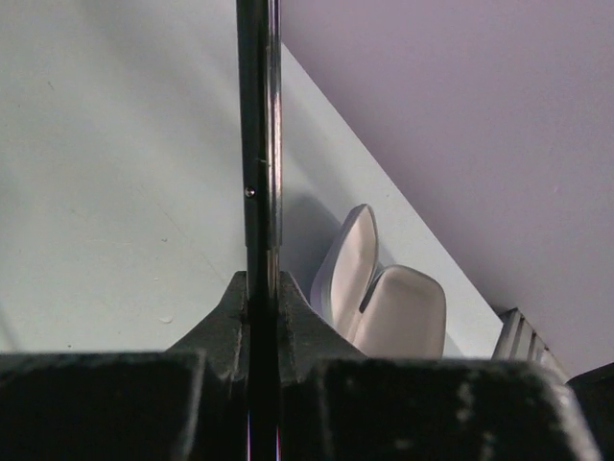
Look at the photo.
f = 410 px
the surface at (94,284) distance from lens (cm): 25.8
farther from camera (the shaft seen at (258,144) vs the surface at (292,44)): surface at (292,44)
Euclidean distance the surface at (94,284) to the shaft seen at (258,144) (cm): 21.8
the surface at (35,116) depth (from camera) (cm): 30.1
